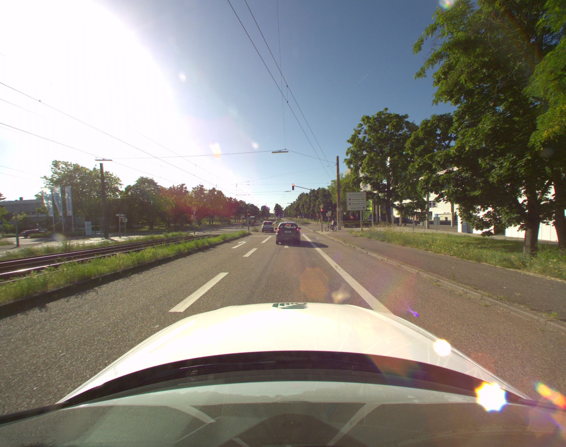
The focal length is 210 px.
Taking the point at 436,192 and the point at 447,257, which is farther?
the point at 436,192

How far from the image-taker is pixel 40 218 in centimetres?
5930

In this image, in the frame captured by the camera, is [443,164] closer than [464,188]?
No

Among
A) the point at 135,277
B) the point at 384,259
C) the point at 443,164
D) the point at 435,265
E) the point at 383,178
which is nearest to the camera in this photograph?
the point at 135,277

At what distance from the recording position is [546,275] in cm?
530

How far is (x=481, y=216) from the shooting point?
36.7ft

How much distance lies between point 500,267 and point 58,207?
6527 cm

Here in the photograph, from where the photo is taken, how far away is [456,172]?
8.41 meters

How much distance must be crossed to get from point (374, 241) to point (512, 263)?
8.40m

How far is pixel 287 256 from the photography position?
9209 millimetres

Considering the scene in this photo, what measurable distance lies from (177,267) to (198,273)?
5.11 ft

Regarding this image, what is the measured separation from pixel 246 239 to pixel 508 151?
636 inches

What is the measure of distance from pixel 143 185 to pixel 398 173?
52593 millimetres

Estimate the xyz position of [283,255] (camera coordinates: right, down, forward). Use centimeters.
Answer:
(-13, 147, 935)

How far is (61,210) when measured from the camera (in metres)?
43.7

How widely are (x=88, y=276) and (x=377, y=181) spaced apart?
21383mm

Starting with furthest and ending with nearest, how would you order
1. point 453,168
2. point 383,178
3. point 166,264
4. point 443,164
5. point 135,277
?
point 383,178 > point 443,164 > point 453,168 > point 166,264 > point 135,277

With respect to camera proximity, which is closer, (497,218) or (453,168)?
(453,168)

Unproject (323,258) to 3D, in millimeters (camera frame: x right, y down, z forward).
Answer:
(1521, 1458, 8744)

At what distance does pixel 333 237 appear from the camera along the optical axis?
734 inches

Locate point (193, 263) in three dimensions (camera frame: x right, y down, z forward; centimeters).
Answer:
(-343, 150, 773)

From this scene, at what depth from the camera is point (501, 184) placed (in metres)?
8.98

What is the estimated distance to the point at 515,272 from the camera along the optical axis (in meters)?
5.65
